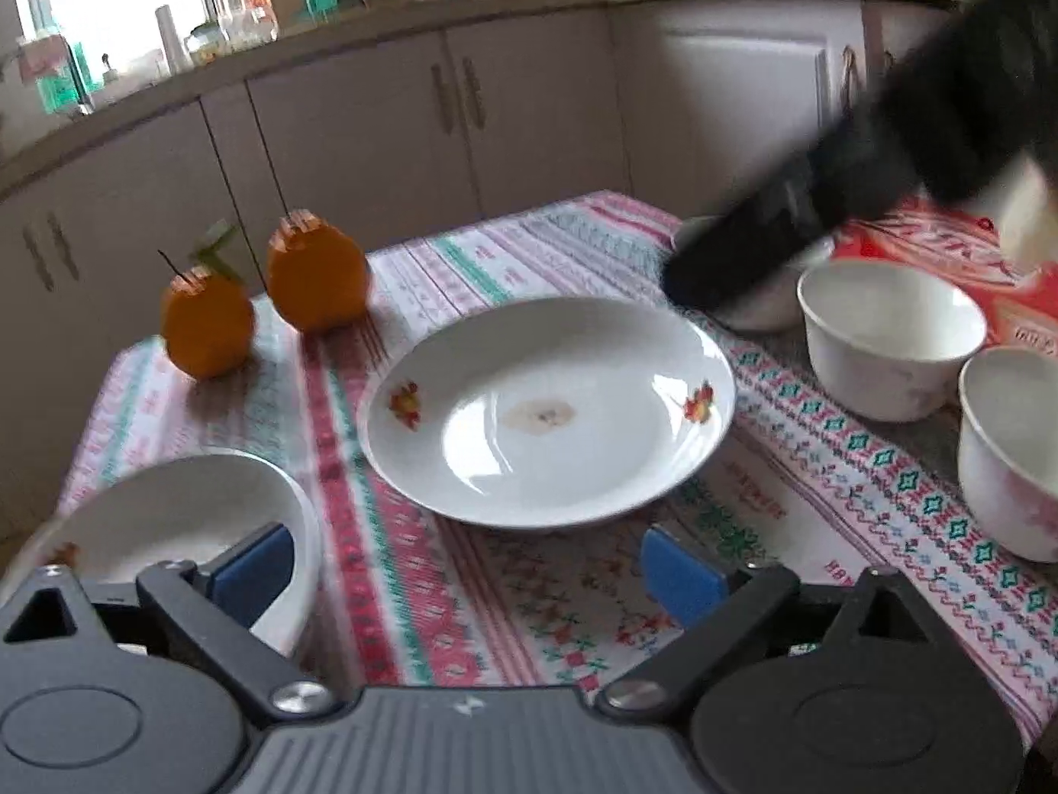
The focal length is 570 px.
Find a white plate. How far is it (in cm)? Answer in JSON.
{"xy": [536, 414], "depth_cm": 30.0}
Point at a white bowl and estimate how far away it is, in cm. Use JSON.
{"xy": [892, 335], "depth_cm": 25.7}
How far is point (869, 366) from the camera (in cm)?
21.1
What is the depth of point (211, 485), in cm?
26.1
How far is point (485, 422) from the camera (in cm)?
30.3
